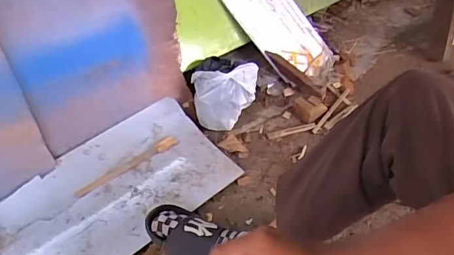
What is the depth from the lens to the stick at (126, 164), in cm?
94.3
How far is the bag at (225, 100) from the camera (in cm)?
104.6
